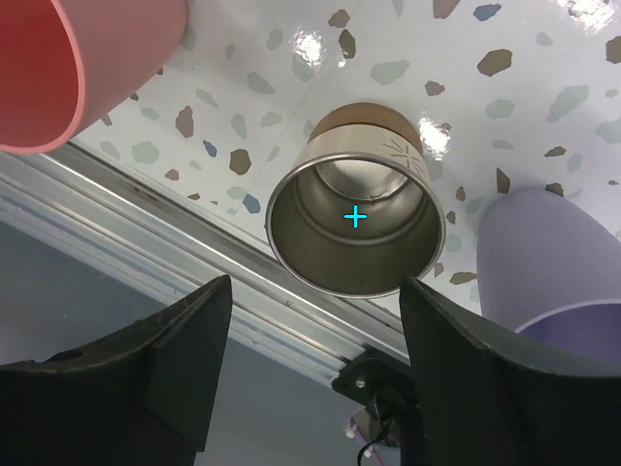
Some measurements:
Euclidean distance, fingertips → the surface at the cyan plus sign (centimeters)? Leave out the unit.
9.1
